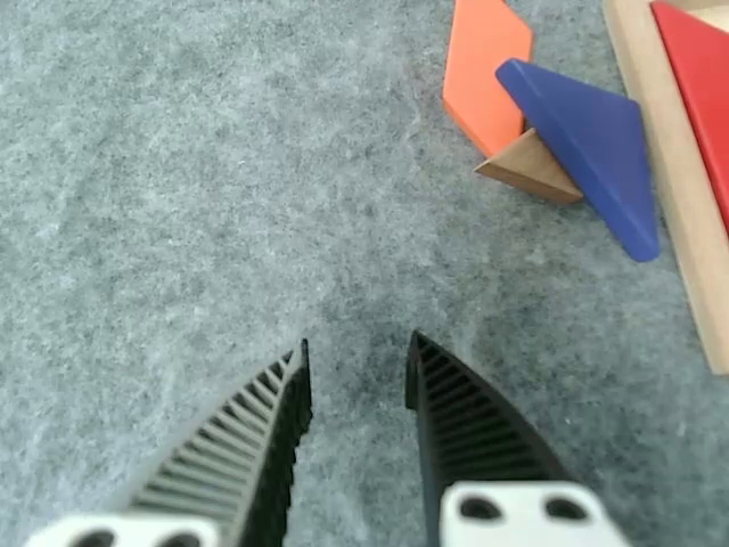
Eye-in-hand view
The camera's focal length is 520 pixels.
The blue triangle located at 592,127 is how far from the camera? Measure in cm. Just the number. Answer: 13.9
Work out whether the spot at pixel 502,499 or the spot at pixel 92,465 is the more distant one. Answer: spot at pixel 92,465
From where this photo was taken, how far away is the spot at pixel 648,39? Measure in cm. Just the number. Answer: 15.1
